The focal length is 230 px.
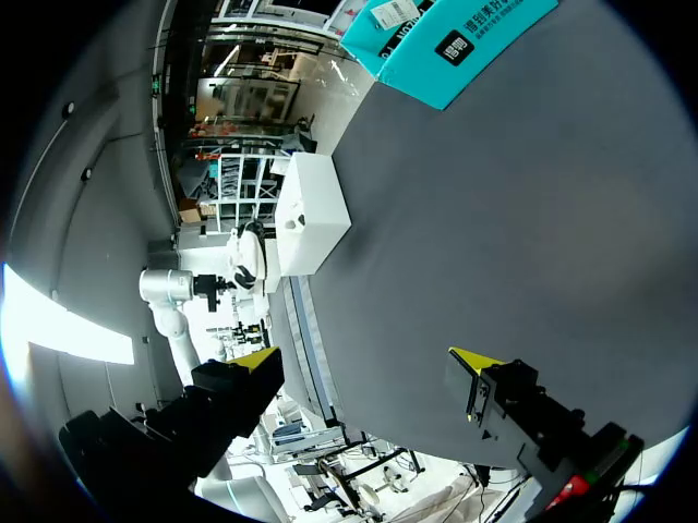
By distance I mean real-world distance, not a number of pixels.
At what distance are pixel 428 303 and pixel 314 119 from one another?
3.67 meters

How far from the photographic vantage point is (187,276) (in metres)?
0.53

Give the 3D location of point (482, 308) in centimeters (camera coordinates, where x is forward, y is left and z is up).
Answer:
(33.0, -18.8, -6.6)

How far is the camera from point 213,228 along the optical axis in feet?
14.06

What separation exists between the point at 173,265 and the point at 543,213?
5.67 meters

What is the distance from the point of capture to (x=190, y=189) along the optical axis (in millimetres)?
2657

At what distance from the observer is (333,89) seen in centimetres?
247.2

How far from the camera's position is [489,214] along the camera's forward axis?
307 millimetres

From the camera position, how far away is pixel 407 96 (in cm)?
41.3

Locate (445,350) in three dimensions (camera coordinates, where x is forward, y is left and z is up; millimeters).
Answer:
(397, -152, -157)

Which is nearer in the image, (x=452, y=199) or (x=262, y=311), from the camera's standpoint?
(x=452, y=199)

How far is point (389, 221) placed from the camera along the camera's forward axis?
51.3cm

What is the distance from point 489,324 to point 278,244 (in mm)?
839

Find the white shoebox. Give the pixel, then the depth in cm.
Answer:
[311, 213], 60.1 cm

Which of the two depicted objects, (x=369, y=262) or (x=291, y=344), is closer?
(x=369, y=262)

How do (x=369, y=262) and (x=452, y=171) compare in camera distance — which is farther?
(x=369, y=262)

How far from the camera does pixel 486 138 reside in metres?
0.28

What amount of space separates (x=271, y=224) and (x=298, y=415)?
12.191 ft

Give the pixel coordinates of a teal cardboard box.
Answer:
[458,45]
